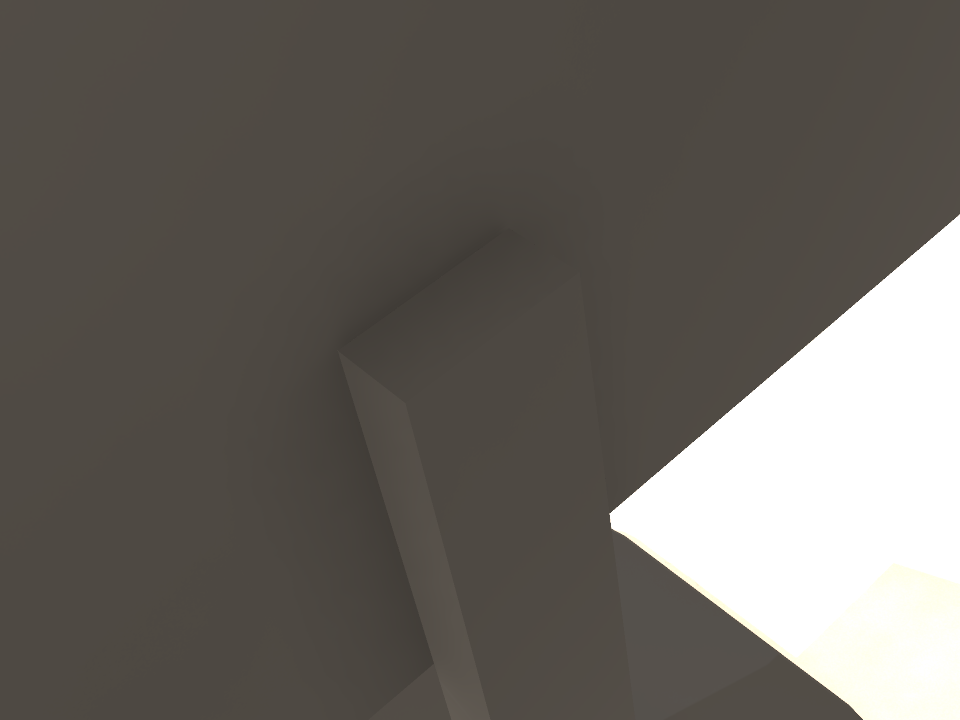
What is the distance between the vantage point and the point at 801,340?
19.66 inches

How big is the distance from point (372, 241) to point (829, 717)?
0.32 m

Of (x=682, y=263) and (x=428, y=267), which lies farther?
(x=682, y=263)

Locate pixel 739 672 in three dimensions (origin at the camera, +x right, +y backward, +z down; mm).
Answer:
(102, -565, 123)

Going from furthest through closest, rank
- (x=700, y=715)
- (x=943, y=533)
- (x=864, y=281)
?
(x=943, y=533) → (x=700, y=715) → (x=864, y=281)

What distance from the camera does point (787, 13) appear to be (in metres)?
0.40

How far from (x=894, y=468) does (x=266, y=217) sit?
41.2cm

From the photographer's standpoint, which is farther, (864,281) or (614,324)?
(864,281)

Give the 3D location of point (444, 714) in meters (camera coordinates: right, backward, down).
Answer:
(-0.014, -0.570, 0.141)

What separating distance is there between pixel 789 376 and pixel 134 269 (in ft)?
1.48

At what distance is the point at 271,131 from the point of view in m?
0.29

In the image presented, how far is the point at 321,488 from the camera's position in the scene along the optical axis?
1.173 ft

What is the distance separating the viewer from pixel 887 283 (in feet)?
2.34

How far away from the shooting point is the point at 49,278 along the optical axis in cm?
27.1

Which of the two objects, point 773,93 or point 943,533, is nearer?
point 773,93

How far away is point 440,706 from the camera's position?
0.57 metres

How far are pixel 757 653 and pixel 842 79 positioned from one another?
244 mm

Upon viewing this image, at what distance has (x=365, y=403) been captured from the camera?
0.34 meters

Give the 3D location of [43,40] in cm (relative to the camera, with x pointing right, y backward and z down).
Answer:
(-7.5, -24.6, -5.5)

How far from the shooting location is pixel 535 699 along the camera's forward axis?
0.43 m

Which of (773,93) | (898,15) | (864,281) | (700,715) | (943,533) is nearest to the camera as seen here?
(773,93)

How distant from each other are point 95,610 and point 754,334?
0.793 ft

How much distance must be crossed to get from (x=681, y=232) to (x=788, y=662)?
227 millimetres
